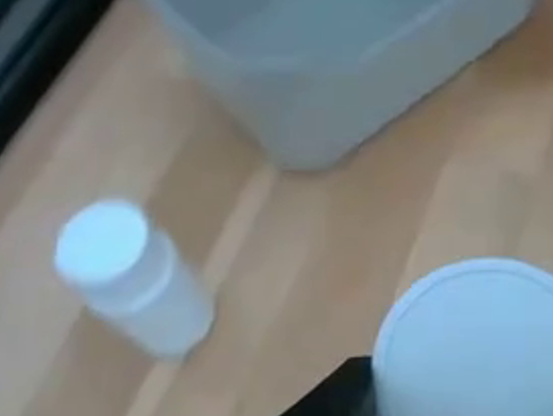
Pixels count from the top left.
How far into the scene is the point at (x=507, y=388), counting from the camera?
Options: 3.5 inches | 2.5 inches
3.5 inches
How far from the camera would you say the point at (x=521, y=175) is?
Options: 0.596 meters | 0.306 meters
0.306 meters
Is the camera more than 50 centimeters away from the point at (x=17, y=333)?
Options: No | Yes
No
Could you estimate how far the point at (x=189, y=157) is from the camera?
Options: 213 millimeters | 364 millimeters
364 millimeters
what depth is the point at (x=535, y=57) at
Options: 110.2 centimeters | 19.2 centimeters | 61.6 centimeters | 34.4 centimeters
34.4 centimeters
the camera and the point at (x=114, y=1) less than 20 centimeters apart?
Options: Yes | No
No
